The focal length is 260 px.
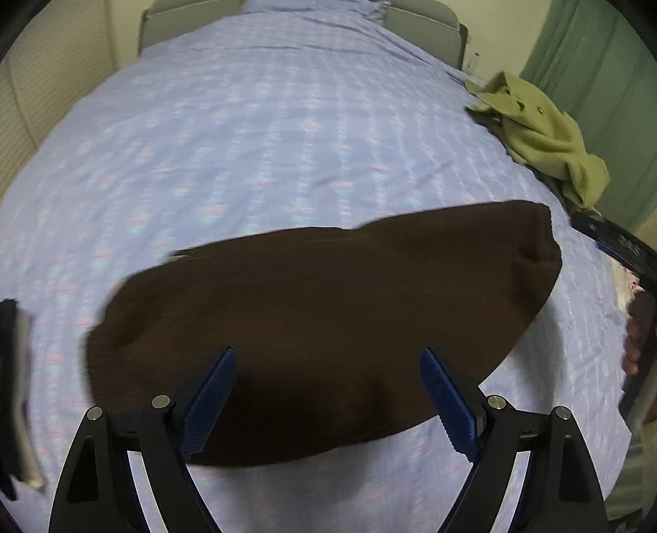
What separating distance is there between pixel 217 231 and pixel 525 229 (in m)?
0.375

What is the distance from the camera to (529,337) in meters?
0.263

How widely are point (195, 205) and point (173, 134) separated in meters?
0.192

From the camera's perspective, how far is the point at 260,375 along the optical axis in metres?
0.161

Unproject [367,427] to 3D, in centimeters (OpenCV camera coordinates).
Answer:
(2.9, 11.8, 16.7)

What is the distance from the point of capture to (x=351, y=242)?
0.781 feet

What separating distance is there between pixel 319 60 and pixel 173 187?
617mm

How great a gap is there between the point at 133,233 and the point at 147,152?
16.6 centimetres

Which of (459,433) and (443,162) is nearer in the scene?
(459,433)

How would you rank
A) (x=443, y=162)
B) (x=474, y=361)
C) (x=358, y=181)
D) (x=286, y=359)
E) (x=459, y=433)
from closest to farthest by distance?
1. (x=459, y=433)
2. (x=286, y=359)
3. (x=474, y=361)
4. (x=358, y=181)
5. (x=443, y=162)

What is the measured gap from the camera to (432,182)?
1.184 feet

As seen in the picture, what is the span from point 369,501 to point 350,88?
676 mm

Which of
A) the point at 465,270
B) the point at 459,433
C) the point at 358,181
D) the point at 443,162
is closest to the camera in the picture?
the point at 459,433

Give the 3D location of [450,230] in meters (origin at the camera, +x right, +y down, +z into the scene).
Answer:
(0.132, -0.040, 0.263)

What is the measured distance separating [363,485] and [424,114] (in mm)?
648

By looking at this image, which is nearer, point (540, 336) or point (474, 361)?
point (474, 361)

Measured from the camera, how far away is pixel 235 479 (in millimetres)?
152

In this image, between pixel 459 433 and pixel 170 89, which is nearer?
pixel 459 433

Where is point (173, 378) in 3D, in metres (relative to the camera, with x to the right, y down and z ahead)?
(-0.106, 0.075, 0.145)

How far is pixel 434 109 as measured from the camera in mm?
528

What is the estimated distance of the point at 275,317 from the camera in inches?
7.28

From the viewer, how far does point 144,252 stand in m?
0.235

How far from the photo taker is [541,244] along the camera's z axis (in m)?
0.268
